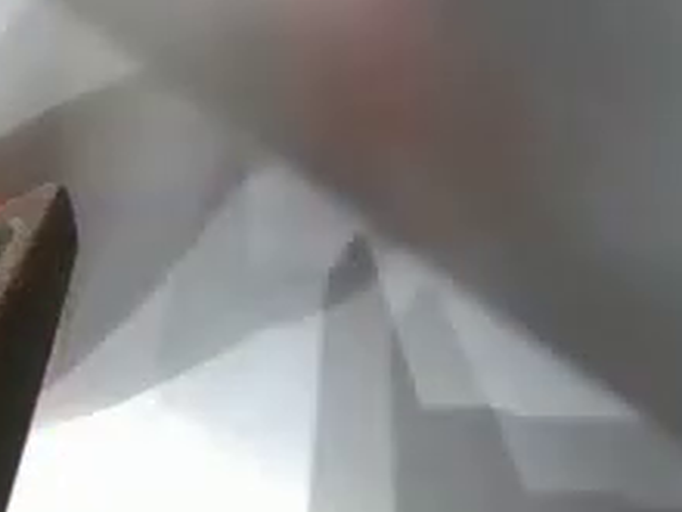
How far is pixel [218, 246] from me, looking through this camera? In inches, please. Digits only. 9.8
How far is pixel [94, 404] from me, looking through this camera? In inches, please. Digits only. 9.5
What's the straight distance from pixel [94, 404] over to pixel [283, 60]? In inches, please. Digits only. 3.9
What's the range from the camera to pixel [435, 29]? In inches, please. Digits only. 10.3
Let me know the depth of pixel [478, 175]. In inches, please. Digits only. 9.7
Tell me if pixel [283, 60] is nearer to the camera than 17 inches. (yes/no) Yes.
